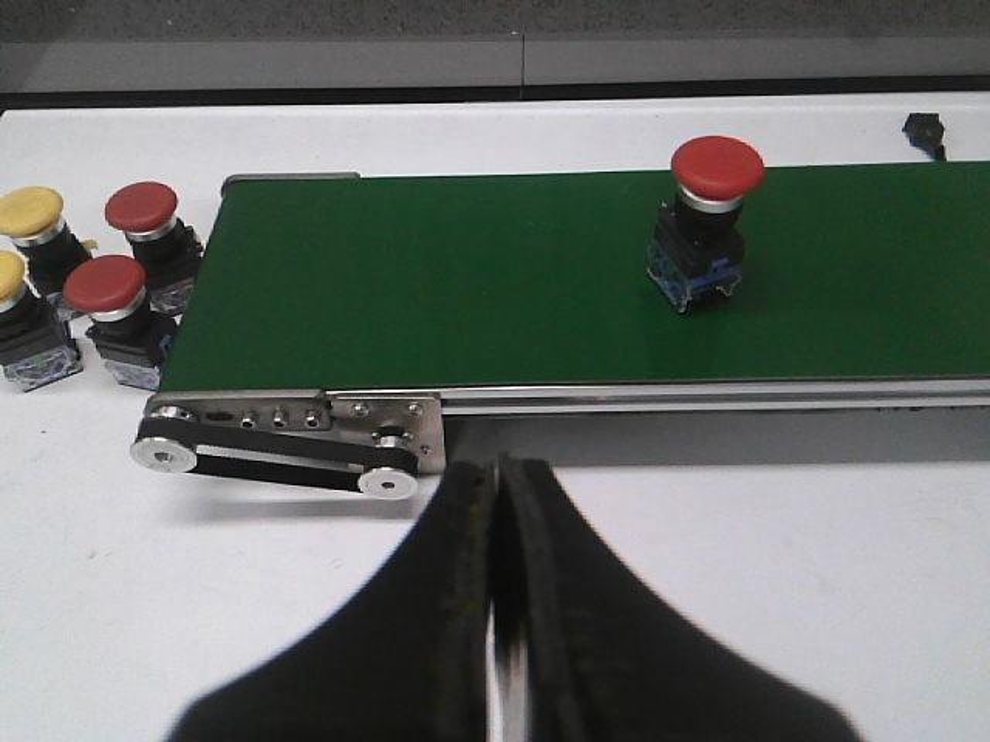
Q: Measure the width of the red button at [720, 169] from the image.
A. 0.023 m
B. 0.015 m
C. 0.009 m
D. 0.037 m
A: D
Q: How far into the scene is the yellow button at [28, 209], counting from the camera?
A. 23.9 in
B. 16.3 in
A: B
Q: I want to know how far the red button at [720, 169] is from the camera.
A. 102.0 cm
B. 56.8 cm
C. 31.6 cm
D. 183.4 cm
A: C
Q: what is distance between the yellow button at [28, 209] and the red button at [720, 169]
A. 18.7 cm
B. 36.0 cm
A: B
